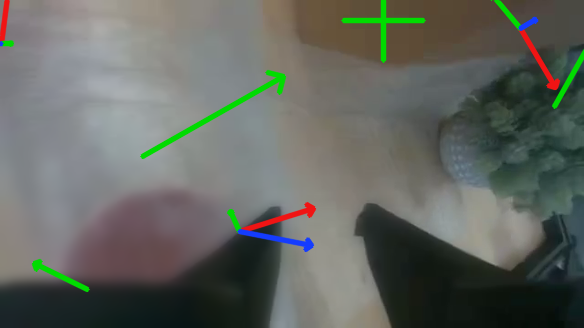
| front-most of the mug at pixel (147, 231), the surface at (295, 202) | the mug at pixel (147, 231) |
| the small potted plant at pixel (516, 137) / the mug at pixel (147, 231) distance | 0.323 m |
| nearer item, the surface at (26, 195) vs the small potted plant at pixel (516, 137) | the surface at (26, 195) |
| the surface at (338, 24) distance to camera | 0.256 m |
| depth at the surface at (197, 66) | 0.255 m |
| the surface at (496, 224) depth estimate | 0.397 m |
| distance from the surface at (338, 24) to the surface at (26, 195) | 0.273 m |
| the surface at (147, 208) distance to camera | 0.234 m |
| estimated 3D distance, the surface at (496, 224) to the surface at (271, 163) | 0.332 m |
